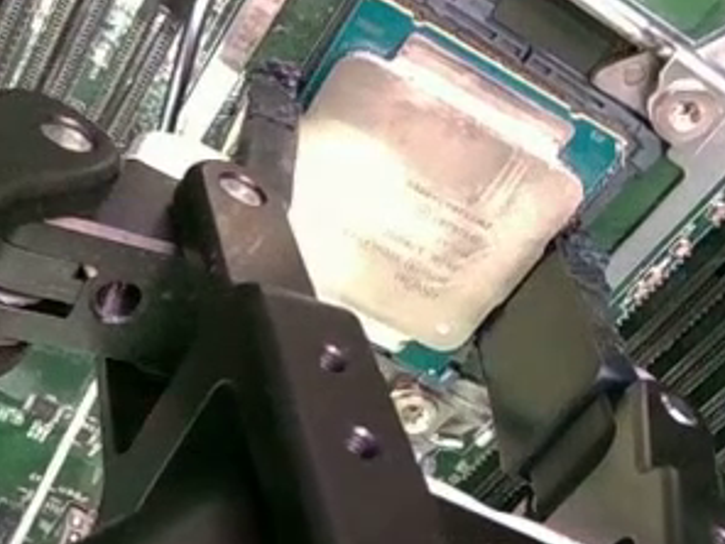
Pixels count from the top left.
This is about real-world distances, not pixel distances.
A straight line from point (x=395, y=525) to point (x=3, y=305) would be 5 cm long.
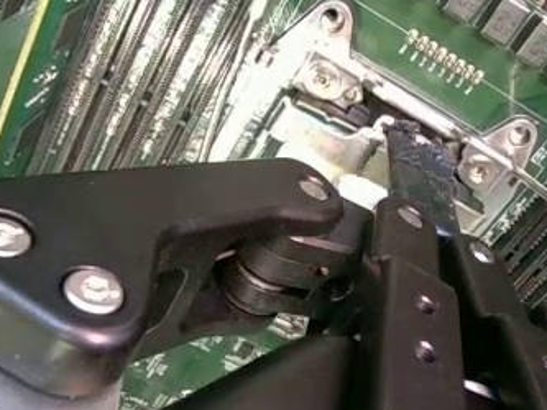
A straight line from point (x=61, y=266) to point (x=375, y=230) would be 6 cm long.
